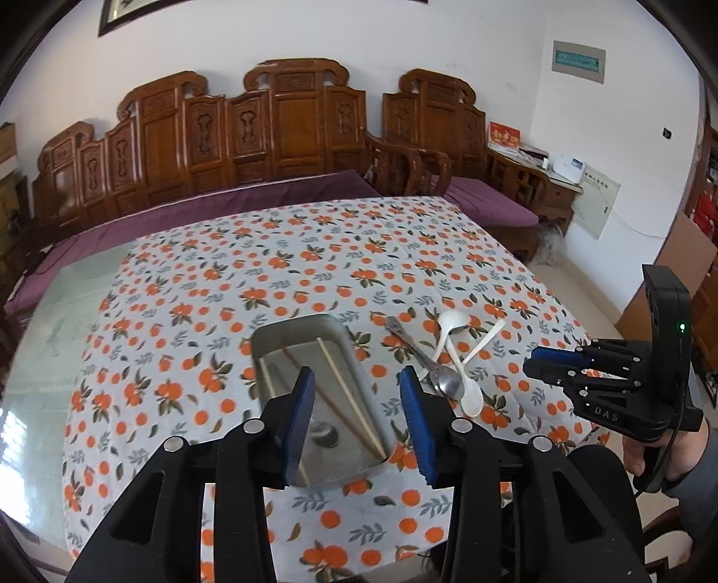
viewer distance to the metal tray:
34.2 centimetres
depth to the point at x=152, y=129:
85.6 centimetres
nearest to cam (the point at x=214, y=176|the point at x=562, y=142):
the point at x=214, y=176
